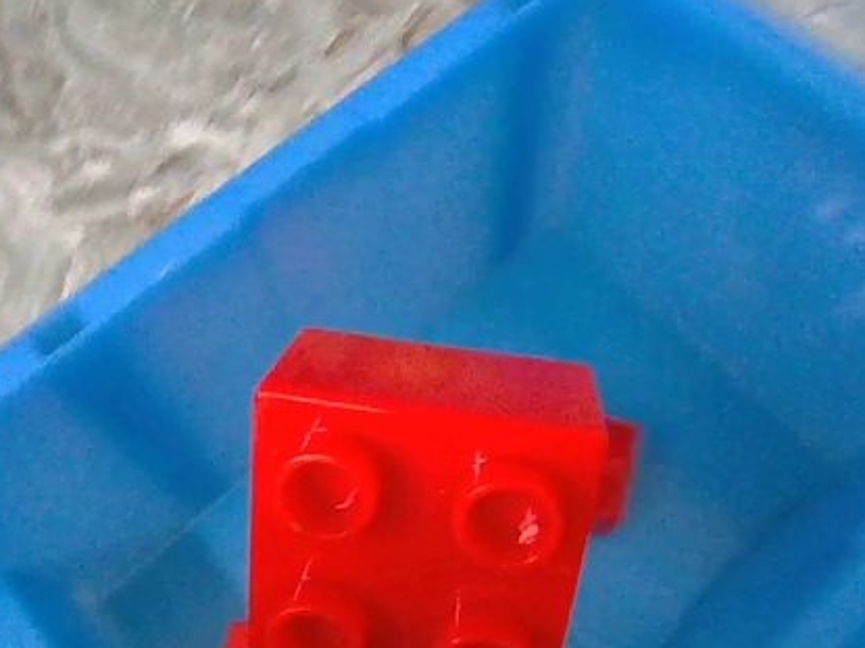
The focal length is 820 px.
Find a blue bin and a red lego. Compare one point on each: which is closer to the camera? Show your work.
Blue bin: pixel (615, 173), depth: about 24.5 cm
Red lego: pixel (426, 476), depth: about 7.2 cm
Comparison: 7.2 < 24.5
Closer to the camera: red lego
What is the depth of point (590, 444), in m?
0.070
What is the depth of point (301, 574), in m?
0.077
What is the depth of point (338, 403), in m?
0.071
